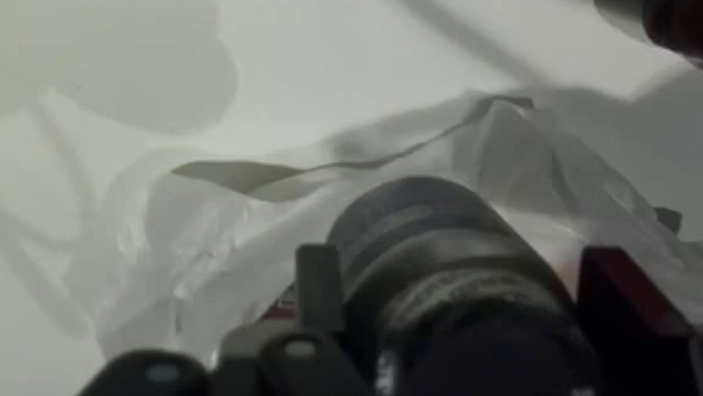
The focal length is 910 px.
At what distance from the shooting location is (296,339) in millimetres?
127

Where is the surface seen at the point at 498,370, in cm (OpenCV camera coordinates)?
(2.4, 2.8, 15.1)

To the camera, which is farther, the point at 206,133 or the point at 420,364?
the point at 206,133

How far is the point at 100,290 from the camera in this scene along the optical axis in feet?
1.450

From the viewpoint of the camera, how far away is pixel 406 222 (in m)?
0.186

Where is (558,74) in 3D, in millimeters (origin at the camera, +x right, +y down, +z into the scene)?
(88, -53, 391)

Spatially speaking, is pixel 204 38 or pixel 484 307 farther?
pixel 204 38

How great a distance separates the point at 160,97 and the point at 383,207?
0.227 metres

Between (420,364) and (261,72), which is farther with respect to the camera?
(261,72)

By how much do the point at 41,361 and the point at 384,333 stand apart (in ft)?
1.156

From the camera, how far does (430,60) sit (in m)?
0.390

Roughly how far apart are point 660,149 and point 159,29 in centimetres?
22.4

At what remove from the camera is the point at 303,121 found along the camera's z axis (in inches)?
15.89

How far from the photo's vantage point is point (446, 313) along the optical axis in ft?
0.500

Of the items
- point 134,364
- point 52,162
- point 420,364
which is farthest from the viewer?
point 52,162

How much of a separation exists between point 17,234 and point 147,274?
8.1 cm

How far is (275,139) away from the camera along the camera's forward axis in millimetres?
407

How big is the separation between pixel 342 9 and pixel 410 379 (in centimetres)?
25.7

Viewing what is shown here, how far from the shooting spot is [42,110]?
1.329 ft

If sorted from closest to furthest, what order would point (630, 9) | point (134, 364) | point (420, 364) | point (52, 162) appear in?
point (134, 364) < point (420, 364) < point (630, 9) < point (52, 162)

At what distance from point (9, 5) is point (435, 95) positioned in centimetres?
19.0

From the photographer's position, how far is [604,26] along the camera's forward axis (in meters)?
0.381

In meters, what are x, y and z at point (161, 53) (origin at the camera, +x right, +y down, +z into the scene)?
(-0.084, -0.063, 0.393)
